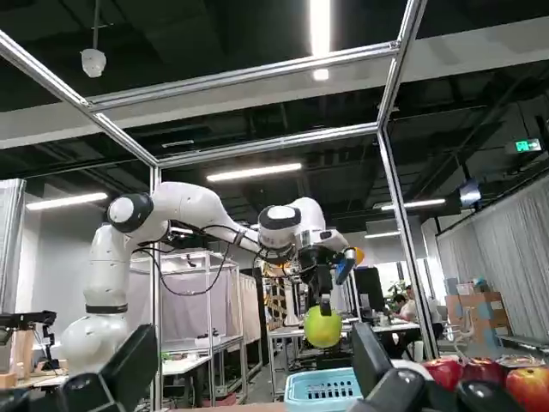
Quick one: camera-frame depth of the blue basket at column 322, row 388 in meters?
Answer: About 0.88 metres from the camera.
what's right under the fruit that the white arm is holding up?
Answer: a blue basket
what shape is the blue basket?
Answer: it looks roughly rectangular.
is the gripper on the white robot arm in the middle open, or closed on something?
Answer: it's closed on a green apple.
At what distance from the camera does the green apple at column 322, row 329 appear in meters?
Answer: It's about 0.74 metres away.
